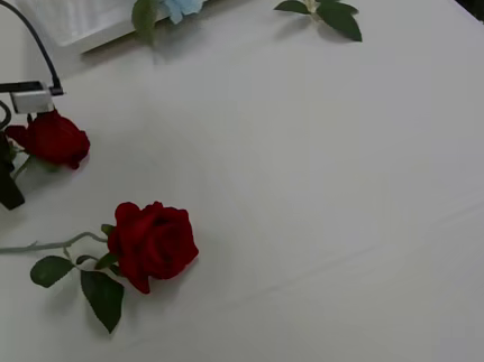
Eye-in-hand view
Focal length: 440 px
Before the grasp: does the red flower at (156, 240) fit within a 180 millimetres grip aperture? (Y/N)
Y
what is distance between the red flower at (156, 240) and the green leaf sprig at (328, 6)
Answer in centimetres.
It comes to 43 centimetres.
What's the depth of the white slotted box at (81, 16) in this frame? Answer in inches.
Depth: 30 inches.
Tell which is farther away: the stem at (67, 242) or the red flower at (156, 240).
I think the stem.
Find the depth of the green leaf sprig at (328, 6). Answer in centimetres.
61 centimetres from the camera.
